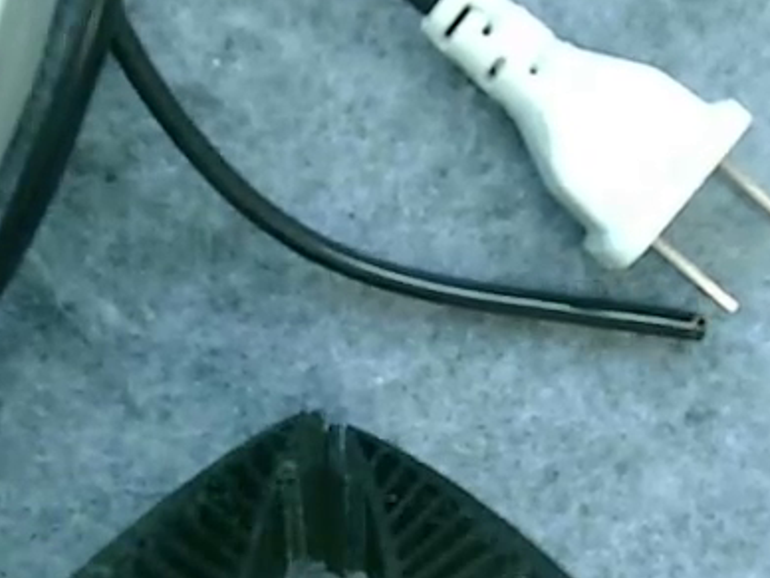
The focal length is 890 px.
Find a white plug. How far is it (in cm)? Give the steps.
Position in the image: (624, 142)
Opposite edges: (571, 211), (643, 65)
Size in pixels = sqrt((643 - 571)**2 + (211 - 65)**2) = 163 px
True size ~ 2.2 cm
Distance = focal length * true size / size in pixels = 890 * 2.2 / 163 = 12.0 cm
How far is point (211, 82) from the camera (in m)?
0.130
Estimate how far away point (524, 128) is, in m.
0.125
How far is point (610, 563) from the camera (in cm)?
13.2
